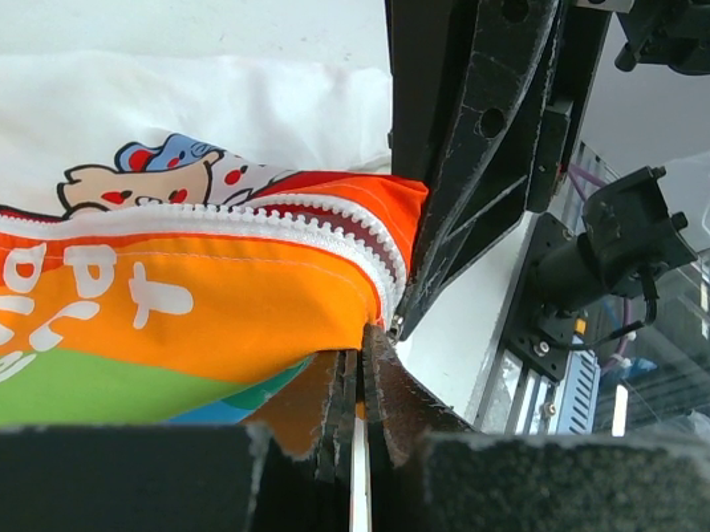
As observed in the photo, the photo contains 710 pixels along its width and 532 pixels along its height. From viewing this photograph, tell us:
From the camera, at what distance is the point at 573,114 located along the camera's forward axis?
0.621 ft

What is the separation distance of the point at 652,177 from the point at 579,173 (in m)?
0.268

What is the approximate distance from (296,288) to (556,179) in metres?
0.125

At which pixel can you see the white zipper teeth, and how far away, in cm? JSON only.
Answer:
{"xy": [201, 222], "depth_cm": 15.0}

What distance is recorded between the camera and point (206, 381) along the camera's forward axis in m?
0.141

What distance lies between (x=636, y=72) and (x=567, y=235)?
252mm

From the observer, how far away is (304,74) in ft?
1.596

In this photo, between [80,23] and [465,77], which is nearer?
[465,77]

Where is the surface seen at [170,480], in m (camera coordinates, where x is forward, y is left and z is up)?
(0.035, 0.012, -0.015)

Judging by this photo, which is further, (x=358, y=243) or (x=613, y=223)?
(x=613, y=223)

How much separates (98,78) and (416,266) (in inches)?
11.19

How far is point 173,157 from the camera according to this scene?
1.136 ft

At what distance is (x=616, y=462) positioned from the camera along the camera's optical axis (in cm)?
3.2

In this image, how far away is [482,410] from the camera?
1.341 feet

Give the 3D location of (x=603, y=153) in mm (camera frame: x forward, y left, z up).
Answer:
(726, -349, 158)

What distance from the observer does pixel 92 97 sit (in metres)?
0.339

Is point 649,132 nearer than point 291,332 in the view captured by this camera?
No

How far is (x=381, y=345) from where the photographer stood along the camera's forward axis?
5.02 inches
